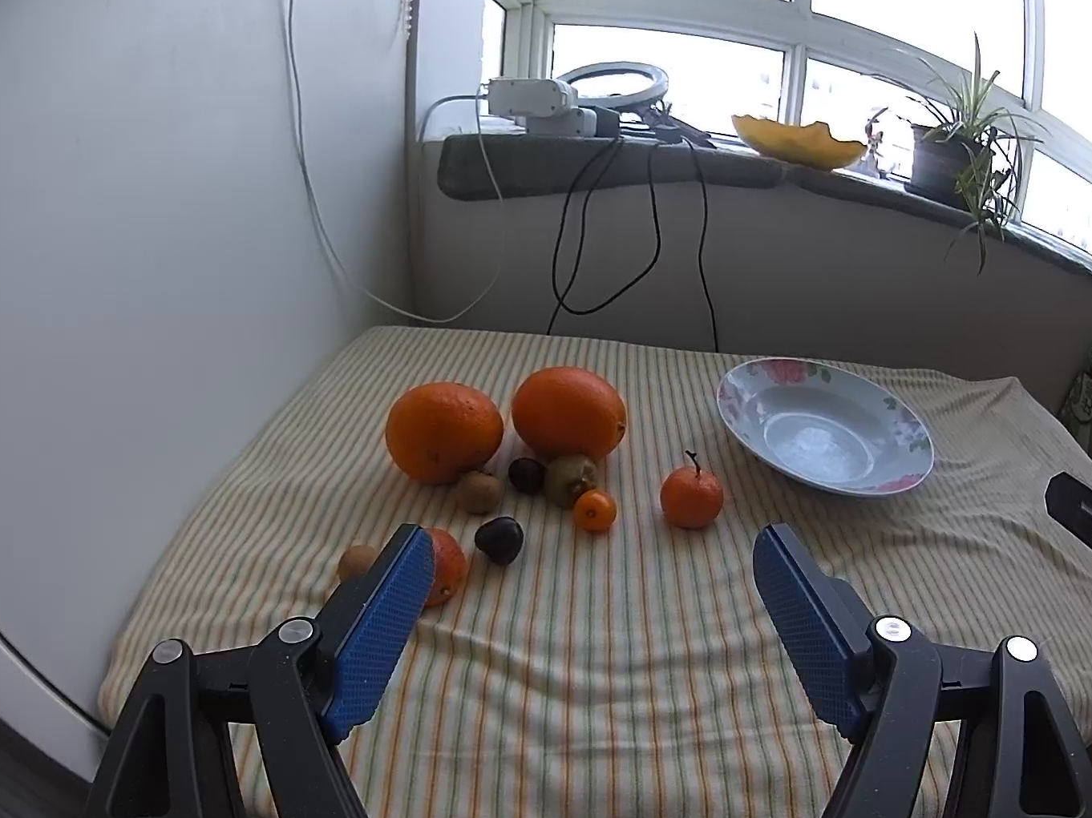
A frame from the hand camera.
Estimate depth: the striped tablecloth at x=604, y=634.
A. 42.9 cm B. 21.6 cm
B. 21.6 cm
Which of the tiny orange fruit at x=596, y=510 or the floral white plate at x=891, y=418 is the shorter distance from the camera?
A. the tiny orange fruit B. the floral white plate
A. the tiny orange fruit
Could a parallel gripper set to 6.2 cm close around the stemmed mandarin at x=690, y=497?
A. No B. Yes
B. Yes
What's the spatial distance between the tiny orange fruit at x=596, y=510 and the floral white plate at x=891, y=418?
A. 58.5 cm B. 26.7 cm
B. 26.7 cm
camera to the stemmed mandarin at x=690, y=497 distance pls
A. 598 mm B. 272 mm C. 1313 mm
B. 272 mm
